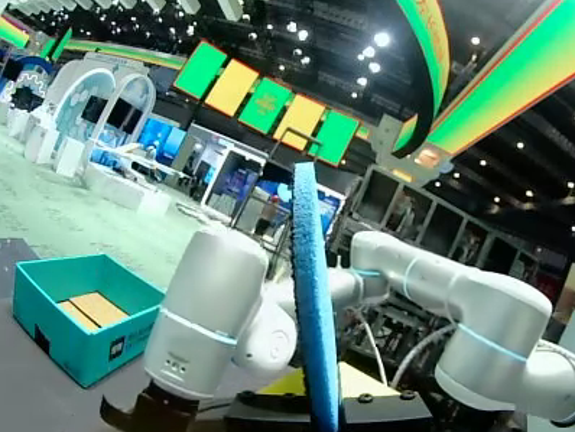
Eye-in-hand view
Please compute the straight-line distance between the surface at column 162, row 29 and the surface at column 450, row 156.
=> ~8.31 metres.
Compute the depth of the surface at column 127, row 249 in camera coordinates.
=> ~3.62 metres.
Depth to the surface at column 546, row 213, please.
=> ~5.63 metres.
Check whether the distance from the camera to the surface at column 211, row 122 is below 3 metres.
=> No.
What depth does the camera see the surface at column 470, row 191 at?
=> ~6.59 metres.
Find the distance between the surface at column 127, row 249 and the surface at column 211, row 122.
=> ~4.64 metres.
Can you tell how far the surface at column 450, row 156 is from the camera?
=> ~6.21 metres.
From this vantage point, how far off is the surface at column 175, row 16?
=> ~6.31 metres.
